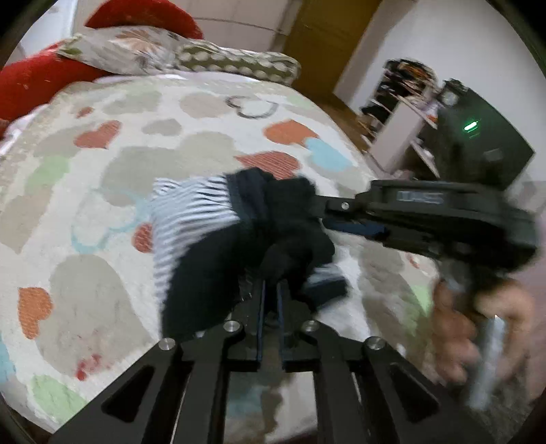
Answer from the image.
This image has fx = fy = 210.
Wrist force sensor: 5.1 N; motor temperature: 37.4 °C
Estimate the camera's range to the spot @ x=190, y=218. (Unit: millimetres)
Roughly 147 mm.
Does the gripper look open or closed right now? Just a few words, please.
Nearly closed
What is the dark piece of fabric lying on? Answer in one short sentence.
It is lying on a bed with a colorful patterned cover.
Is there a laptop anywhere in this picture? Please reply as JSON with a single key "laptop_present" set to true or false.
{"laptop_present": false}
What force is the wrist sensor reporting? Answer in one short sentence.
The wrist force sensor reports 5.1 N.
